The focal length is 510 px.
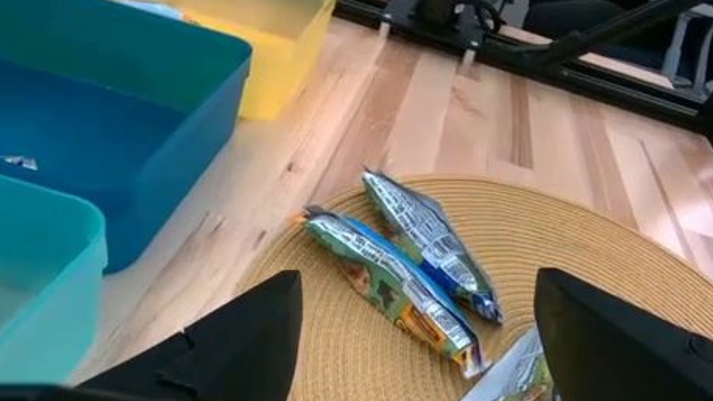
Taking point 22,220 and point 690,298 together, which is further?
point 690,298

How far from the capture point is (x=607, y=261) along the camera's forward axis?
363 mm

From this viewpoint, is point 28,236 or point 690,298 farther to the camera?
point 690,298

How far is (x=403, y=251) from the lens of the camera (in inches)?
11.97

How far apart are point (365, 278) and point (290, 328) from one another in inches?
7.61

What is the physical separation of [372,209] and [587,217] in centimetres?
18.4

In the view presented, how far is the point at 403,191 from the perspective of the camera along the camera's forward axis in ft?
1.091

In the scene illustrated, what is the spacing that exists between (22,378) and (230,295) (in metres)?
0.107

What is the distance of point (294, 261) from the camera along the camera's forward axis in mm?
300

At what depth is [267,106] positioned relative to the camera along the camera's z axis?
404 millimetres

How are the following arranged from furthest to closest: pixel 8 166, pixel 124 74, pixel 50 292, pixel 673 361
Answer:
pixel 124 74 > pixel 8 166 > pixel 50 292 > pixel 673 361

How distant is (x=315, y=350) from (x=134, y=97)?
25.3 cm

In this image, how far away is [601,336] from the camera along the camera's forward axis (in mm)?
78

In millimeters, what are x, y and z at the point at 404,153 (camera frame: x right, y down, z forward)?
(40, -39, 418)

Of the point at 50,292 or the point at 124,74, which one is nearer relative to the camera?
the point at 50,292

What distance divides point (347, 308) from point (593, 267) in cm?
19.0

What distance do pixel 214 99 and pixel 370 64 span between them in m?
0.267

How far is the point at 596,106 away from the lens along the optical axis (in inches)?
23.24

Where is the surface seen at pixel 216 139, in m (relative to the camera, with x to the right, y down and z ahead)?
(-0.094, -0.041, 0.343)

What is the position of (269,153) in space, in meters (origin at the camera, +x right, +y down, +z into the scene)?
(-0.064, -0.035, 0.378)

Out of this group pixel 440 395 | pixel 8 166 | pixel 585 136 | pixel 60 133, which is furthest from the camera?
pixel 585 136

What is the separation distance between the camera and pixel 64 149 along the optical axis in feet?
1.097

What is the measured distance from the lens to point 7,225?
225mm
